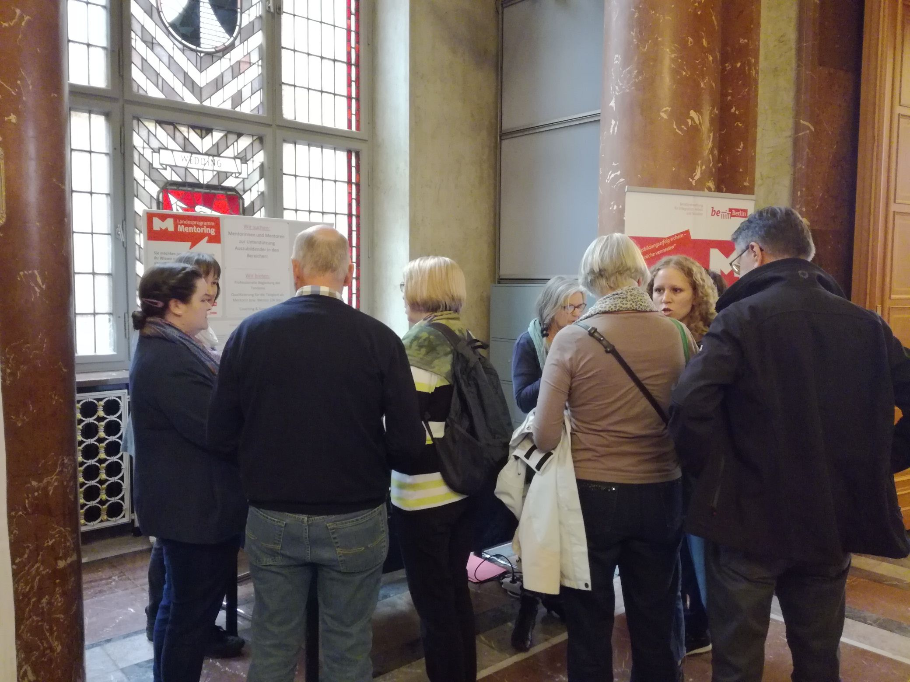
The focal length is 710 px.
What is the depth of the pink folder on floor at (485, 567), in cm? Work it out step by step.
Edges: (469, 556), (504, 572)
Real size ~ 20.5 cm
Size in the image = sqrt((504 - 469)**2 + (572 - 556)**2) = 38 px
Distance from the camera = focal length * real size / size in the image = 710 * 20.5 / 38 = 383.0 cm
